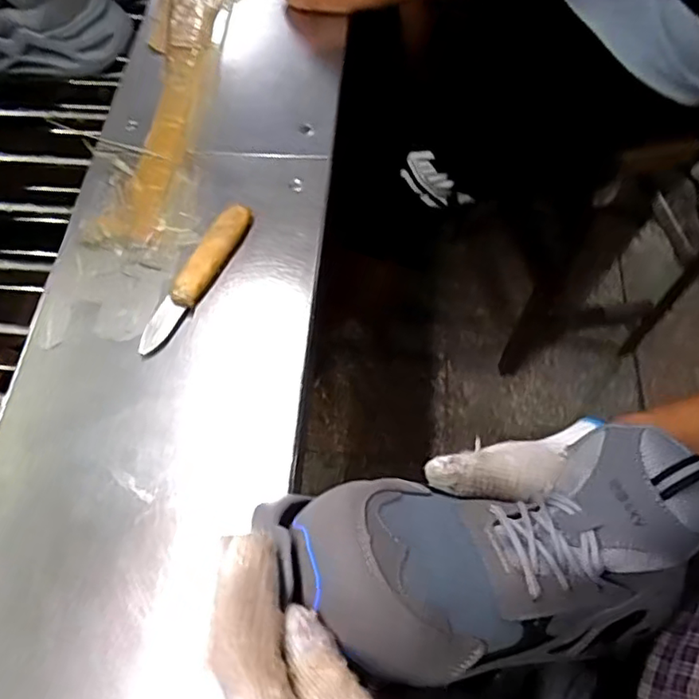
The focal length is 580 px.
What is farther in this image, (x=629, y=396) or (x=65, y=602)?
(x=629, y=396)

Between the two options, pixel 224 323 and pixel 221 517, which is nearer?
pixel 221 517

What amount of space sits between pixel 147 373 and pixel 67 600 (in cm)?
17.4

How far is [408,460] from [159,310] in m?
0.826

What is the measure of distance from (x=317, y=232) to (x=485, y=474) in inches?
11.26

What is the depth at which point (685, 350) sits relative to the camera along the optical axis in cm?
137.0

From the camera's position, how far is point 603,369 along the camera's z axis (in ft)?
4.028

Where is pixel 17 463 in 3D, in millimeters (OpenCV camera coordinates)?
(-249, 86, 417)

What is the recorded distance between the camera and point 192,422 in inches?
17.30

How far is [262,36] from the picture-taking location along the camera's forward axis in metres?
0.657

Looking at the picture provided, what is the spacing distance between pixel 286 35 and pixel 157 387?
44.1cm

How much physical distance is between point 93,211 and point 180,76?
0.622 feet

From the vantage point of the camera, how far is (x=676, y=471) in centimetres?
28.2

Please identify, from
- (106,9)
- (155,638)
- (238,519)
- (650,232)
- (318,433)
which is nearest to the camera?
(155,638)

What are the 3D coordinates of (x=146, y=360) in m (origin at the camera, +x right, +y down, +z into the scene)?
(-0.166, 0.010, 0.463)

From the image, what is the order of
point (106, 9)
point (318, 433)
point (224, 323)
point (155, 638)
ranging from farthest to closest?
point (318, 433), point (106, 9), point (224, 323), point (155, 638)

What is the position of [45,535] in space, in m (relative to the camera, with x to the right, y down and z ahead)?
(-0.217, 0.133, 0.395)

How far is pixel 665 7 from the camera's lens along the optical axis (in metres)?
0.609

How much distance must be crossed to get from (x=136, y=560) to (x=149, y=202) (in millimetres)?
325

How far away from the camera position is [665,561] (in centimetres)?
28.6

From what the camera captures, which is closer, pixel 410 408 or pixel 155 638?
pixel 155 638

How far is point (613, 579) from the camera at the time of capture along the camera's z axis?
0.290 meters

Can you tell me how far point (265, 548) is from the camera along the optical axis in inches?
9.07
